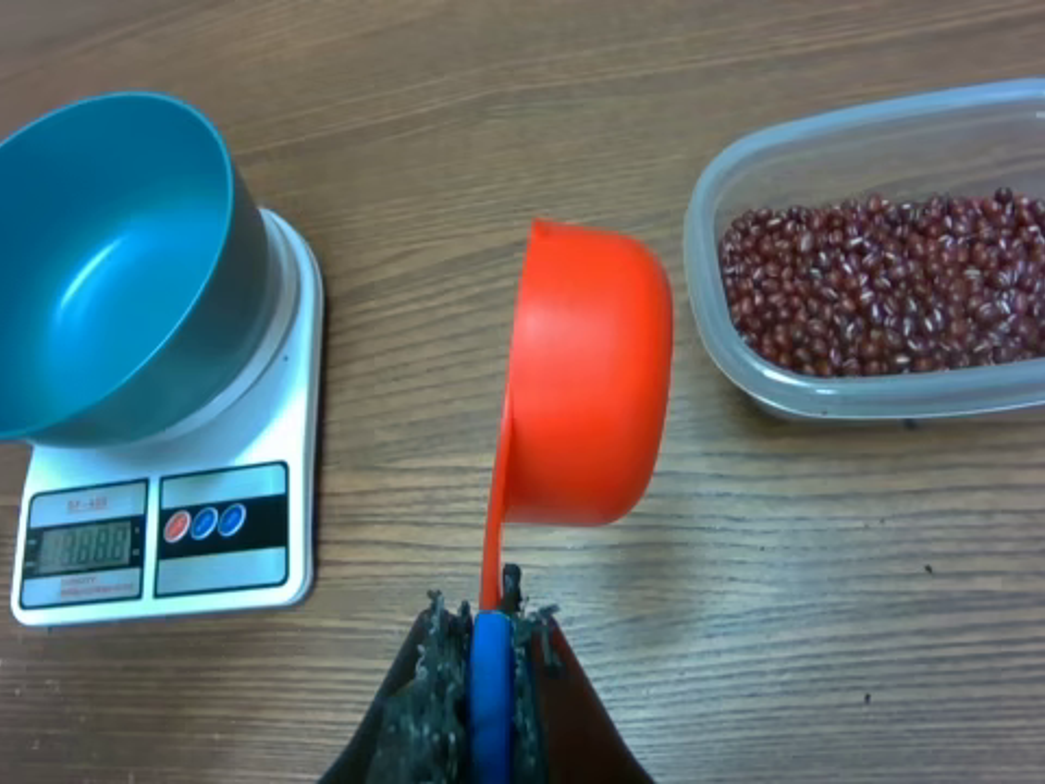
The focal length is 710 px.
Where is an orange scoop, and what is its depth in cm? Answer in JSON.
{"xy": [593, 314], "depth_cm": 12.3}
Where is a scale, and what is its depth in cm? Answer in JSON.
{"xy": [168, 515], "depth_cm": 32.6}
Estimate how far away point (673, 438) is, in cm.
30.7
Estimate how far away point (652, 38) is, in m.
0.401
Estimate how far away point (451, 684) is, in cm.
7.1
